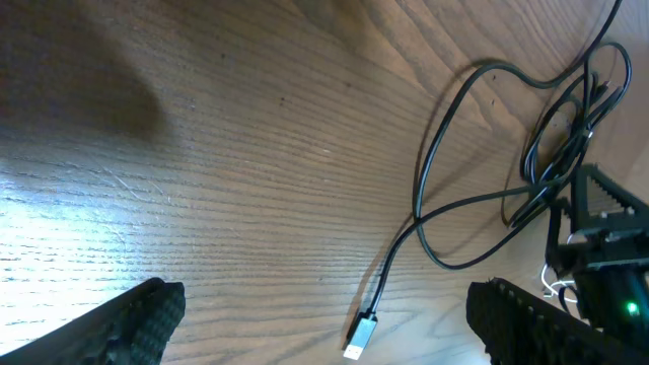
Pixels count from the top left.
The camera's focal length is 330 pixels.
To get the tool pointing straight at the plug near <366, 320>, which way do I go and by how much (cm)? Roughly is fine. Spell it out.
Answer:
three centimetres to the right / thirteen centimetres down
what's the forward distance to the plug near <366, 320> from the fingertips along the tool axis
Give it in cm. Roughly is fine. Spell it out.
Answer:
eleven centimetres
